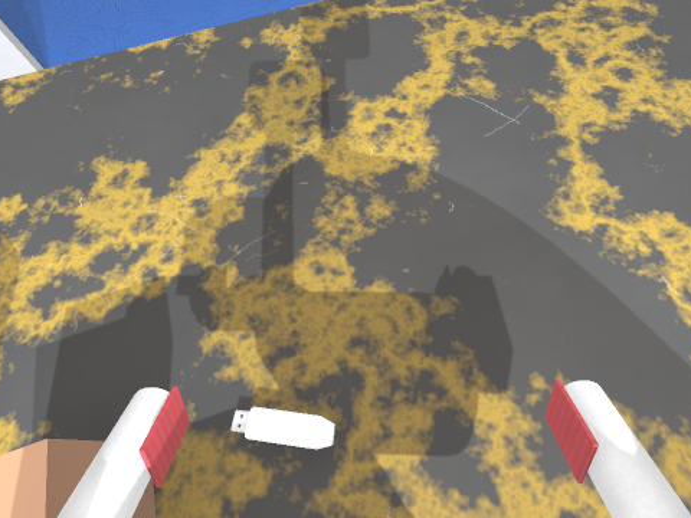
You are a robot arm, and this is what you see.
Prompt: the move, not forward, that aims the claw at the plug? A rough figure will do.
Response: Left: 31mm / down: 45mm.

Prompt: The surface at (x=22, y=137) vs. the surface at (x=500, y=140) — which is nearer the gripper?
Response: The surface at (x=500, y=140).

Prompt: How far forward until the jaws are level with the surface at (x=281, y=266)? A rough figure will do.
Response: Around 92mm.

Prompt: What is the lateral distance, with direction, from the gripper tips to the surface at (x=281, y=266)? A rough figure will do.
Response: Left: 40mm.

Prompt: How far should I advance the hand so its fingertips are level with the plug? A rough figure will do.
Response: Around 25mm.

